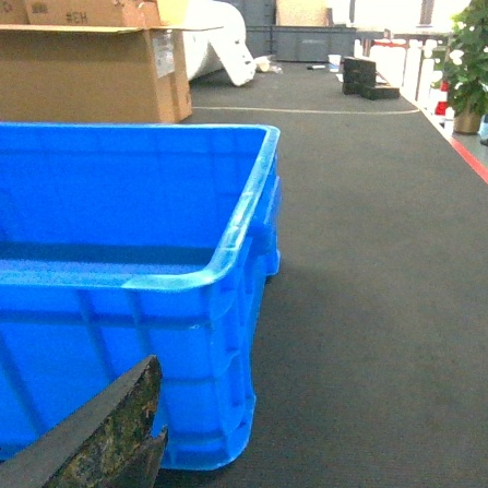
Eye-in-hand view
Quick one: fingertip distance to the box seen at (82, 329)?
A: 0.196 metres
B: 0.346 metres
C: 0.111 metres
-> A: 0.196 metres
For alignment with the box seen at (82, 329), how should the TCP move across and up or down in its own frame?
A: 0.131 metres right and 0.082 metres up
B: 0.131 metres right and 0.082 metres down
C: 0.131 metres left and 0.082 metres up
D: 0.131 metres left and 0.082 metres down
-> D: 0.131 metres left and 0.082 metres down
